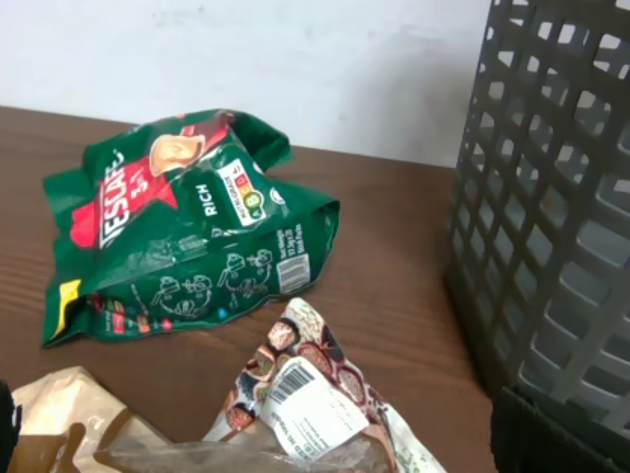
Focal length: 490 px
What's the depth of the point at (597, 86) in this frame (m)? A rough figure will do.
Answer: Somewhere near 0.22 meters.
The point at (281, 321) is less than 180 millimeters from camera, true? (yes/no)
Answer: no
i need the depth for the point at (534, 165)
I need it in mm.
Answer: Maybe 274 millimeters.
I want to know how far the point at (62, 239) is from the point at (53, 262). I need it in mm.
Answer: Estimated: 20 millimeters.
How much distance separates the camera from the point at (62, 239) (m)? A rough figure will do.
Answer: Approximately 0.37 meters.
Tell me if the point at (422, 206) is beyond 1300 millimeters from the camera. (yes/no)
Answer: no
